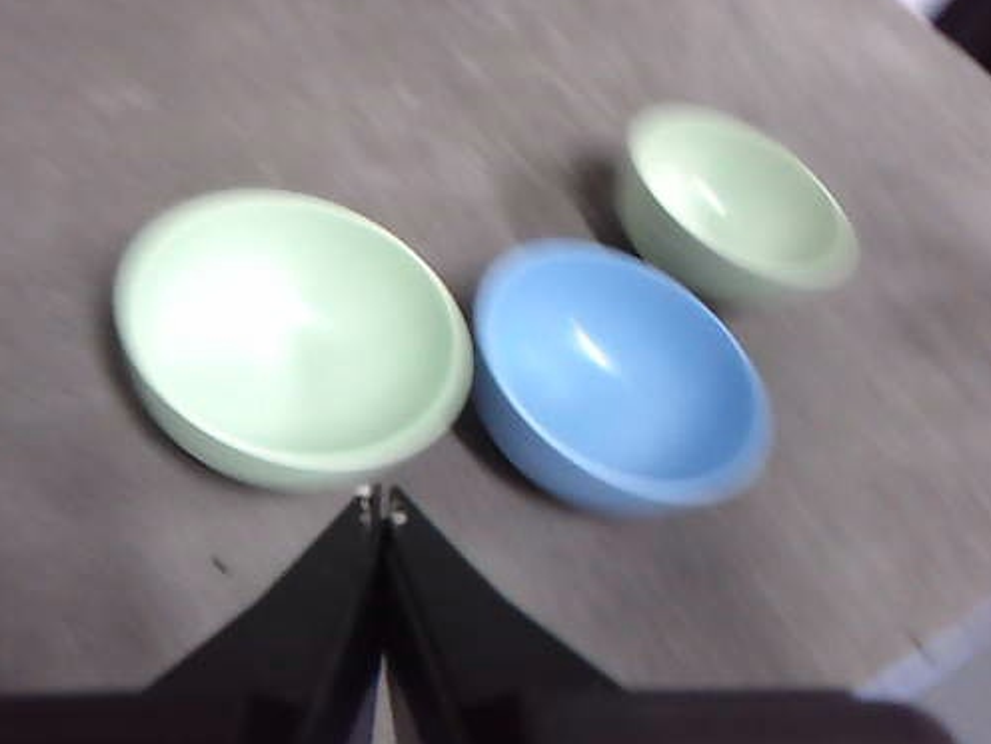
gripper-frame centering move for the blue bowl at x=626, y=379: 0.122 meters to the right, 0.106 meters down
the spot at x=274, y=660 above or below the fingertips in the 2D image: Below
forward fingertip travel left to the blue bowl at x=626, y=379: 0.299 meters
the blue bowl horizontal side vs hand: Right
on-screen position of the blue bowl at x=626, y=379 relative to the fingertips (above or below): Above
